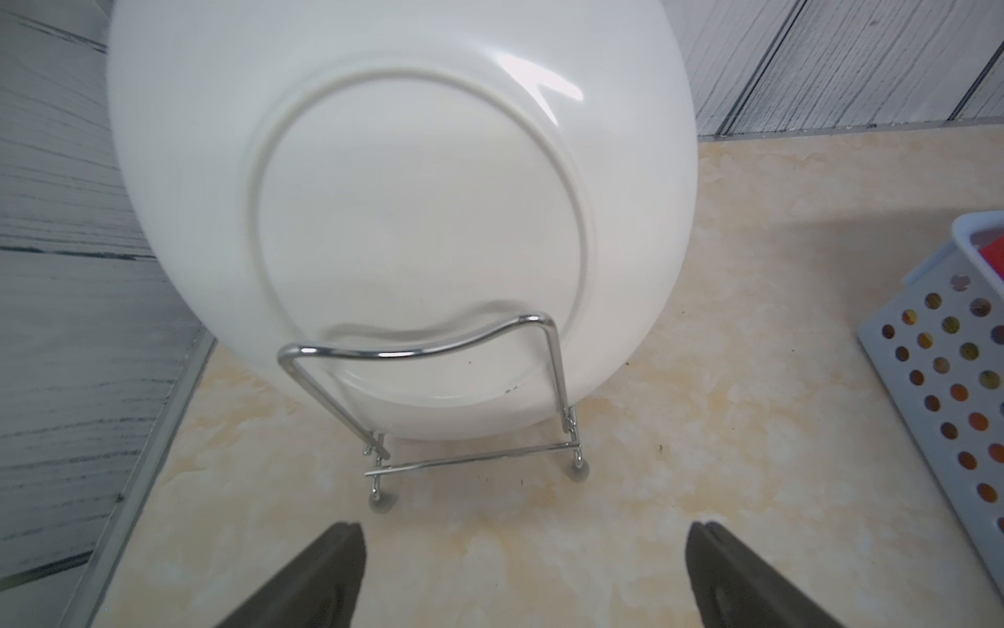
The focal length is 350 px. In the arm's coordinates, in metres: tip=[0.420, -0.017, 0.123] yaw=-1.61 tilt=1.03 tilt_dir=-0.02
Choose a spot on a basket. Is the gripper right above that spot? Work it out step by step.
Basket: at (915, 336)
Going straight down, the gripper lands at: (522, 550)
Gap right in the image ≈ 0.226 m
Gap up in the image ≈ 0.097 m
Image right, in the arm's axes = (cos(yaw), sin(yaw)) = (cos(-1.61), sin(-1.61)) = (-0.039, -0.999)
Image up, in the arm's axes = (-sin(yaw), cos(yaw)) = (0.999, -0.039)
Move = gap right * image right + gap up * image up = 0.226 * (-0.039, -0.999) + 0.097 * (0.999, -0.039) = (0.088, -0.230) m
New position = tip + move = (0.420, -0.017) + (0.088, -0.230) = (0.508, -0.247) m
Length of the move = sqrt(0.088^2 + (-0.230)^2) = 0.246 m
Lined up (within 0.02 m)? 0.246 >= 0.02, so no
